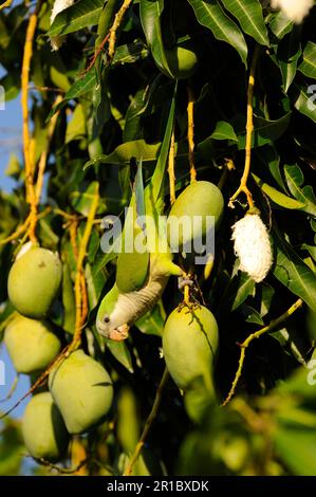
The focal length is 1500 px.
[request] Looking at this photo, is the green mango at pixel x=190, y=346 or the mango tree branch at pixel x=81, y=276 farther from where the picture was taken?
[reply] mango tree branch
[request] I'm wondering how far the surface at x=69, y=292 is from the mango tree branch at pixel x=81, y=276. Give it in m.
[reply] 0.04
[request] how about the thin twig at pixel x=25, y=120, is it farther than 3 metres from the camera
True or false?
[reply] False.
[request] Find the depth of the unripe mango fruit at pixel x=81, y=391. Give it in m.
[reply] 1.81
